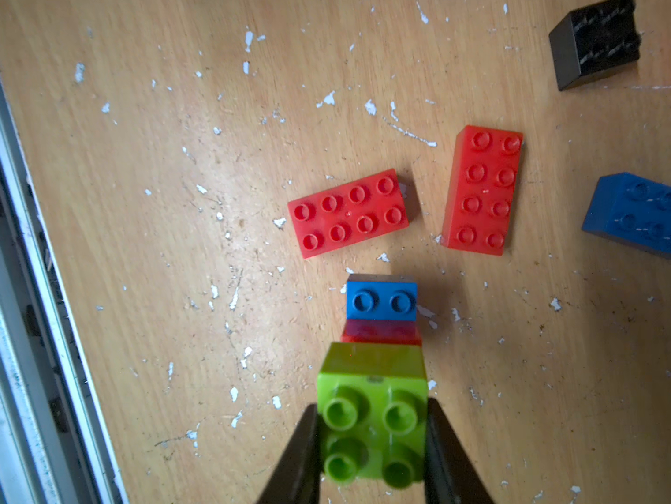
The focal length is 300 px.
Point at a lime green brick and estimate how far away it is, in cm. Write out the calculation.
Pixel: (372, 377)
Edge pixels: (320, 413), (425, 417)
Apparent size = sqrt((425 - 320)**2 + (417 - 413)**2) = 105 px
Real size ~ 2.8 cm
Depth = focal length * real size / apparent size = 300 * 2.8 / 105 = 8.0 cm
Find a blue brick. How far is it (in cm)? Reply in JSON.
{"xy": [643, 213], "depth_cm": 15.9}
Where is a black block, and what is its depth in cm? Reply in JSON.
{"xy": [595, 40], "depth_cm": 15.3}
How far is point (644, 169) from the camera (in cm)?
17.5
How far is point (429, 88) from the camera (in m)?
0.18
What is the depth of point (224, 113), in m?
0.18
